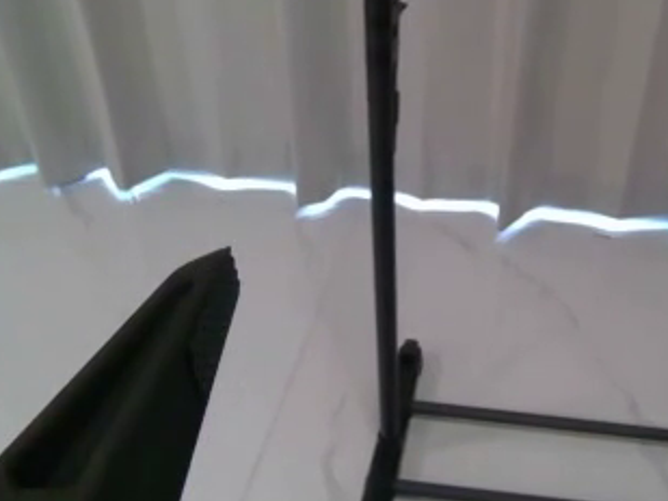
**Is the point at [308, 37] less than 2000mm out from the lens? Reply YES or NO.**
YES

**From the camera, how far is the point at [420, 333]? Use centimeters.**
about 113.7cm

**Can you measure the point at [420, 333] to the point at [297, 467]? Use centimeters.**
about 31.4cm

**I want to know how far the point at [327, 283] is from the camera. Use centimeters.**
about 125.2cm

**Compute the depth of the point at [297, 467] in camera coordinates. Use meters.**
about 0.938m

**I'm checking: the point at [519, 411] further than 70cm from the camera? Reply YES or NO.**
YES

